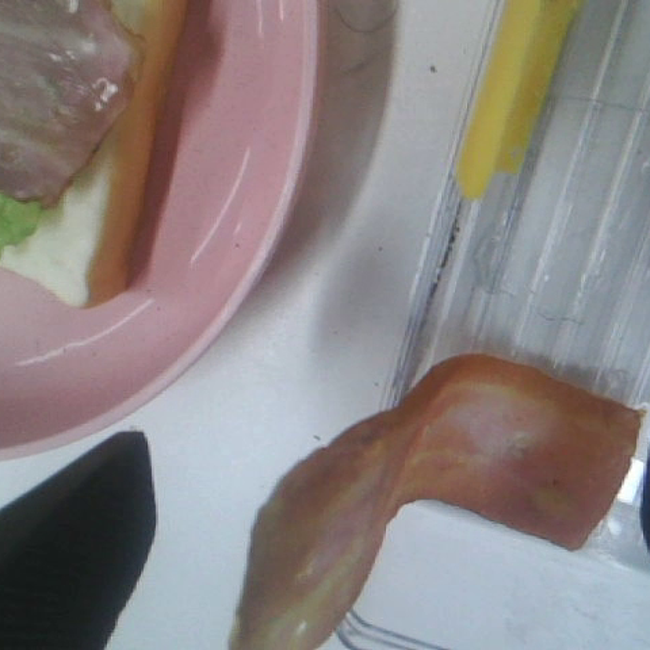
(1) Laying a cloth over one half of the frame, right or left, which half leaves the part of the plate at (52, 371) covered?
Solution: Left
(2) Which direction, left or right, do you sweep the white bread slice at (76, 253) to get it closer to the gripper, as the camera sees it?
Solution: Right
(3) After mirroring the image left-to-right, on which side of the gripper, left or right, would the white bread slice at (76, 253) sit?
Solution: Right
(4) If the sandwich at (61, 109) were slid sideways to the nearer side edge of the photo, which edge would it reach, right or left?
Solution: Left
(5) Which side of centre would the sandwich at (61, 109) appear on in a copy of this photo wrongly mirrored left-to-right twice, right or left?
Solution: Left
